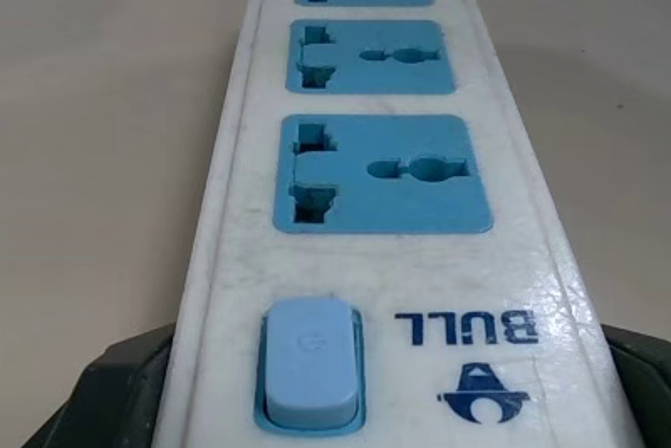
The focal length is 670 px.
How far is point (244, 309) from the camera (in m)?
0.086
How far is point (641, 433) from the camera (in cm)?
7.5
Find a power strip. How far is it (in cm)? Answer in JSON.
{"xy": [398, 437], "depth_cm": 7.4}
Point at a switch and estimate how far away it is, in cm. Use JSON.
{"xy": [311, 383], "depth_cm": 7.4}
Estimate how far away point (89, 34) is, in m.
0.230
